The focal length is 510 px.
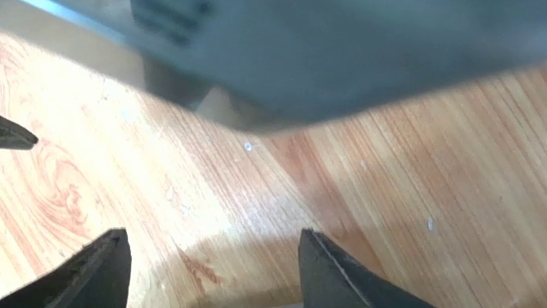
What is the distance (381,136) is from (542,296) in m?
0.084

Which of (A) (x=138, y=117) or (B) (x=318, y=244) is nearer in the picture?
(B) (x=318, y=244)

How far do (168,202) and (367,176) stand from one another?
3.29 inches

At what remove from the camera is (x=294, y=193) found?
0.208m

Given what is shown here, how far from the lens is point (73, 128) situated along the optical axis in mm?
218

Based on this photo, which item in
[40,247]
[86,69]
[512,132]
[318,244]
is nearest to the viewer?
[318,244]

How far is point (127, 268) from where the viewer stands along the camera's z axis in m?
0.146

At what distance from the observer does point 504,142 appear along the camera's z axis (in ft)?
0.624

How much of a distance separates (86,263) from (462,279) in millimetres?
153

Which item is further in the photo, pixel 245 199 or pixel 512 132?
pixel 245 199

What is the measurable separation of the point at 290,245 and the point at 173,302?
63 millimetres

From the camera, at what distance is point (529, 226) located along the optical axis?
19.6cm

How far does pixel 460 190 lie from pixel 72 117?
16.1 cm

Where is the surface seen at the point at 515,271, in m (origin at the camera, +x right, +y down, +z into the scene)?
(0.089, 0.044, 0.200)

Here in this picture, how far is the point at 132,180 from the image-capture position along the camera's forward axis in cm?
21.9

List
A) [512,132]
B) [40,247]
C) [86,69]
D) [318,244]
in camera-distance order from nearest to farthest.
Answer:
[318,244]
[512,132]
[86,69]
[40,247]

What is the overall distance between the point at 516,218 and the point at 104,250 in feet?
0.494

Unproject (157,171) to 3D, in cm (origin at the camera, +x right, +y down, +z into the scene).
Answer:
(-5.0, 0.7, 21.6)

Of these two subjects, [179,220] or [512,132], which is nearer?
[512,132]

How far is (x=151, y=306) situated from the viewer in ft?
0.767

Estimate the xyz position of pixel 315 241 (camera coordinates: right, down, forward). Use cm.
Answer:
(1.0, 2.1, 12.3)

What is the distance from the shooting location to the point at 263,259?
0.217 meters

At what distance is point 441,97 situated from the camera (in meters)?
0.190
